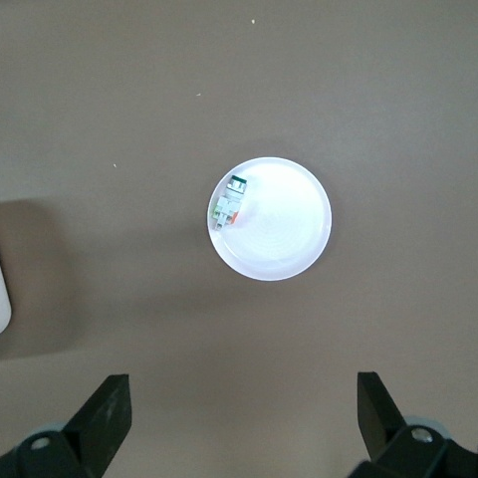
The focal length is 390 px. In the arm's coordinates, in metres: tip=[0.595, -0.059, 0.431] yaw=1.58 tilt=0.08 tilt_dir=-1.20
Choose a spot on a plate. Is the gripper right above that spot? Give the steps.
Plate: at (279, 233)
Where the gripper would land: (279, 239)
Error right in the image ≈ 0.000 m
Error up in the image ≈ 0.008 m
Image right, in the arm's axes = (cos(yaw), sin(yaw)) = (cos(1.58), sin(1.58)) = (-0.009, 1.000)
Image up, in the arm's axes = (-sin(yaw), cos(yaw)) = (-1.000, -0.009)
Move = error right × image right + error up × image up = 0.000 × (-0.009, 1.000) + 0.008 × (-1.000, -0.009) = (-0.008, 0.000) m
New position = tip + move = (0.595, -0.059) + (-0.008, 0.000) = (0.587, -0.059) m
Length of the move = √((-0.008)² + 0.000²) = 0.008 m
Lined up (within 0.02 m)? 0.008 < 0.02, so yes
